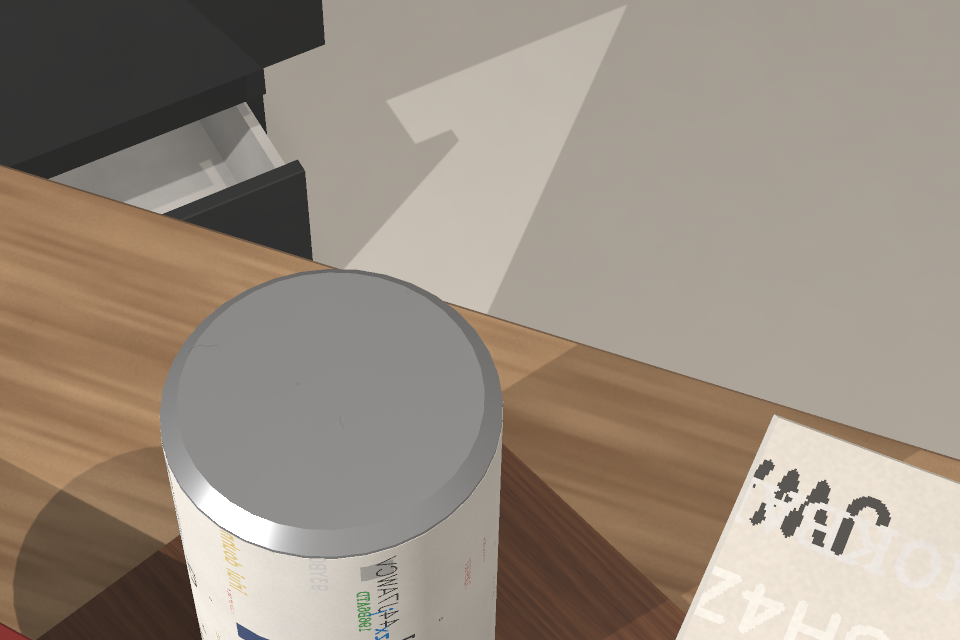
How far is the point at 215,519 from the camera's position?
448 mm

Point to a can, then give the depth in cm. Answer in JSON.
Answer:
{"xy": [337, 463], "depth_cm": 45.2}

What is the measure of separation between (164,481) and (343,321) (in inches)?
5.00

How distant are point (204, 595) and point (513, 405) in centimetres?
13.3

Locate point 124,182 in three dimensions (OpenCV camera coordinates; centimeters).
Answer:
(-27.8, -10.8, 168.7)

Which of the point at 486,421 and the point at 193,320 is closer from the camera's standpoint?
the point at 486,421

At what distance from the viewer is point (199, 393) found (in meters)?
0.462

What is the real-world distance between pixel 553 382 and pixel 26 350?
14.8cm

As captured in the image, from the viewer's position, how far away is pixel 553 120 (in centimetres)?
175.5

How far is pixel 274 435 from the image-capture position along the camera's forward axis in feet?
1.496

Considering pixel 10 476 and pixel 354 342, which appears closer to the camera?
pixel 354 342

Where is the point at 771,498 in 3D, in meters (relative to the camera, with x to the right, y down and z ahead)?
(0.035, 0.021, 0.256)

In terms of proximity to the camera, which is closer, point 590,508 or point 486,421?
point 486,421

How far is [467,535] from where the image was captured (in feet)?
1.527

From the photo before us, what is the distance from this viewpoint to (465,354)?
468mm

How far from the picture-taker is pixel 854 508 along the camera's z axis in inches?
10.05

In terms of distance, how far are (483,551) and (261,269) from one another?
0.543 feet

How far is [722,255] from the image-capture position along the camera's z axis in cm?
167.7
